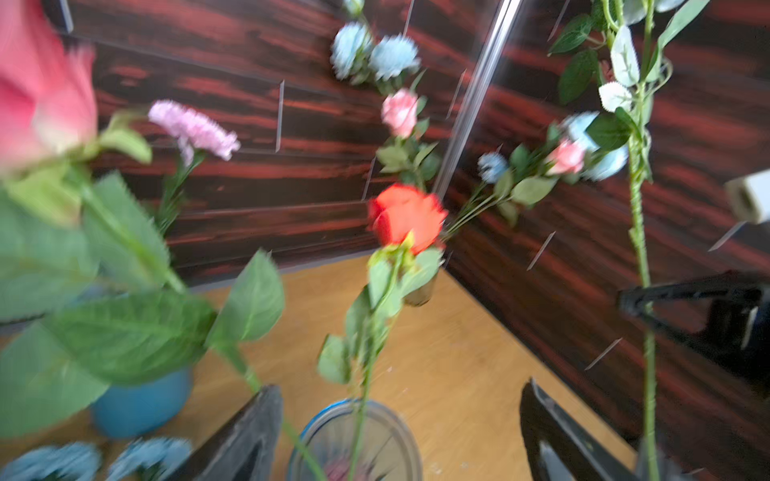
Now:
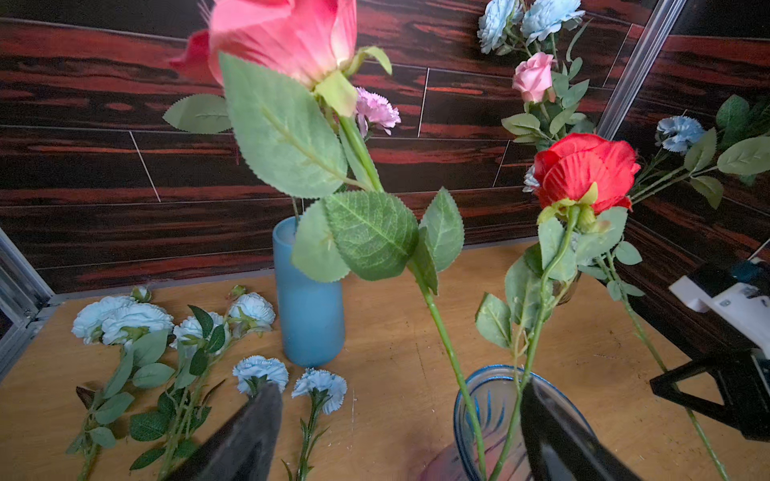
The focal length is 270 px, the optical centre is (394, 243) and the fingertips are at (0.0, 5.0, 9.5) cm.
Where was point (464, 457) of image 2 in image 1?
out of view
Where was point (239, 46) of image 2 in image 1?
out of view
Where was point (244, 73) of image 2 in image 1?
out of view
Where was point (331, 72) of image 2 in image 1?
[45, 164]
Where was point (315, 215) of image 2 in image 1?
[35, 340]
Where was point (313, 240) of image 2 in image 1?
[23, 378]
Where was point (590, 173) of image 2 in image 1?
[407, 222]
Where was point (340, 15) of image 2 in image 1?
[44, 104]
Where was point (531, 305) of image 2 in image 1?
[366, 340]
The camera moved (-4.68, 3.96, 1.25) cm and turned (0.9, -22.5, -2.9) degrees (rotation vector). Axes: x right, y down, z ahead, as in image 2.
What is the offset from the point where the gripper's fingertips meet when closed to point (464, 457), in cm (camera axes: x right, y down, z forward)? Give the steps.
In image 1: out of view, so can't triangulate
Depth ≈ 18.9 cm
Right of the camera ≈ 4.9 cm
Down from the camera ≈ 14.1 cm
Offset = (right, down, depth) - fingertips = (4.9, 14.1, 18.9) - (0.0, 5.0, 9.5) = (4.9, 9.1, 9.4) cm
Between the fingers? no
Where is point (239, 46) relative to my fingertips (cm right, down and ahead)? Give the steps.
In image 1: out of view, so can't triangulate
Depth ≈ 10.3 cm
Right of the camera ≈ -5.9 cm
Down from the camera ≈ -7.1 cm
Offset = (right, down, depth) - fingertips = (-5.9, -7.1, 10.3) - (0.0, 5.0, 9.5) = (-5.9, -12.1, 0.8) cm
Between the fingers? no
